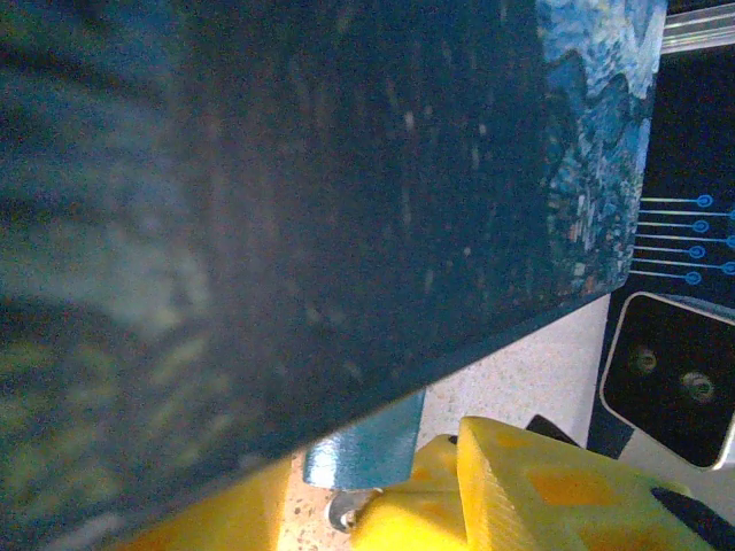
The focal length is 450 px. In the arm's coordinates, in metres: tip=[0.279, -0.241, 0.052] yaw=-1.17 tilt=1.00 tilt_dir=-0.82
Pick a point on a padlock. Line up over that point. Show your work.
Padlock: at (362, 448)
Spot straight below the gripper: (373, 439)
Error right in the picture ≈ -0.006 m
Error up in the picture ≈ 0.001 m
Picture right, in the arm's axes = (cos(yaw), sin(yaw)) = (cos(-1.17), sin(-1.17)) = (0.390, -0.921)
Picture up, in the arm's axes = (-sin(yaw), cos(yaw)) = (0.921, 0.390)
Move = error right · picture right + error up · picture up = -0.006 · (0.390, -0.921) + 0.001 · (0.921, 0.390) = (-0.001, 0.006) m
Goal = tip + move = (0.279, -0.241) + (-0.001, 0.006) = (0.278, -0.235) m
Length of the move = √((-0.001)² + 0.006²) = 0.006 m
Lined up to begin with (within 0.02 m)? 0.006 < 0.02, so yes
